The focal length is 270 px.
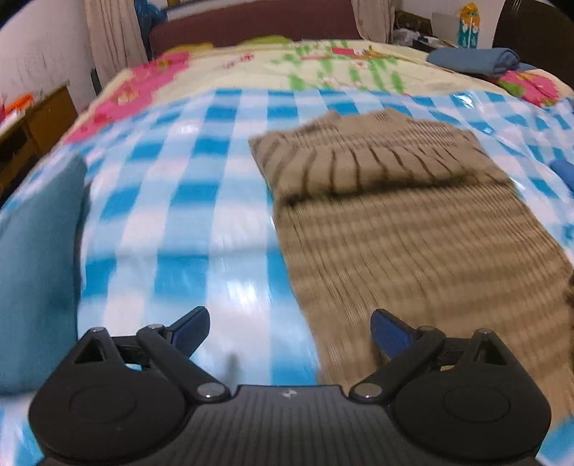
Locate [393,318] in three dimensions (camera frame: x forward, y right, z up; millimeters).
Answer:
(122, 51, -34)

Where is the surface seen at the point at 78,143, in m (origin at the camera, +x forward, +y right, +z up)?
(0.505, -0.565, 0.284)

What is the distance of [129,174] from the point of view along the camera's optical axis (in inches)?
13.01

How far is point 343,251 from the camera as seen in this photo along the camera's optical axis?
0.815ft

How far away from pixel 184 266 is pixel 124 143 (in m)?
0.32

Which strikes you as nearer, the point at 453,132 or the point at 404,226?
the point at 404,226

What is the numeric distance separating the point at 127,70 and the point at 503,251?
151.0cm

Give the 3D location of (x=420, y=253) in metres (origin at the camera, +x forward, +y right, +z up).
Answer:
(0.228, 0.120, -0.004)

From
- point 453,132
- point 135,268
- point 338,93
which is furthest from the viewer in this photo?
point 338,93

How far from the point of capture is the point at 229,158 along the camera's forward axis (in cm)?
35.4

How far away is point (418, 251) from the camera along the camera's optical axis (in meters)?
0.23

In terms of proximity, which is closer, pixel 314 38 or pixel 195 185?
pixel 195 185

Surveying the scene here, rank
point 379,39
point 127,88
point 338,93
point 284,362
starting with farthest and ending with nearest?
point 379,39 → point 127,88 → point 338,93 → point 284,362

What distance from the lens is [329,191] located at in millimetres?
285

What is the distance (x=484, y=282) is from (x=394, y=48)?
1.15 metres

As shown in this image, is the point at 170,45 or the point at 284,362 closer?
the point at 284,362

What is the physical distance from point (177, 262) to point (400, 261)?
211 mm

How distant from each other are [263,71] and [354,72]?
9.11 inches

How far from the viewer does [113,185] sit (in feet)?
1.05

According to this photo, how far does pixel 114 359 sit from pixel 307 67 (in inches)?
28.79

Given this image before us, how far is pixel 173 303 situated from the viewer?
0.22 meters

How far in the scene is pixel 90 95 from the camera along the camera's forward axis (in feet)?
4.77

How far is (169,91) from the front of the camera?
0.61 meters
